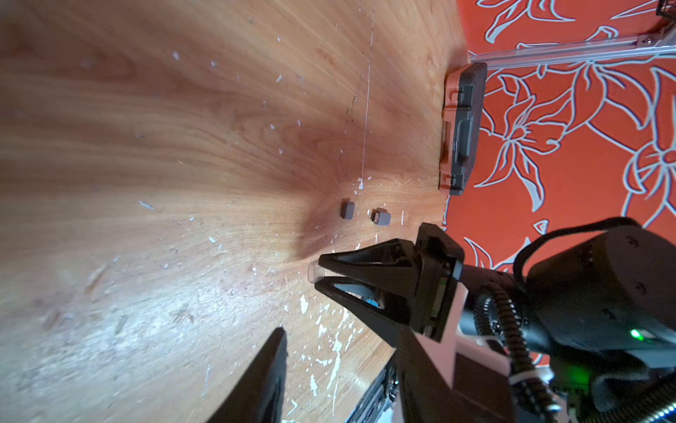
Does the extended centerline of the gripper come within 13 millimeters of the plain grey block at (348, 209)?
No
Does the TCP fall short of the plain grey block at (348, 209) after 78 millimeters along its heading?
Yes
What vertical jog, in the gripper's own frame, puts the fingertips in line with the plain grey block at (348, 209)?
31 millimeters down
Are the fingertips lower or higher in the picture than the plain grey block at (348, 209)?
Lower
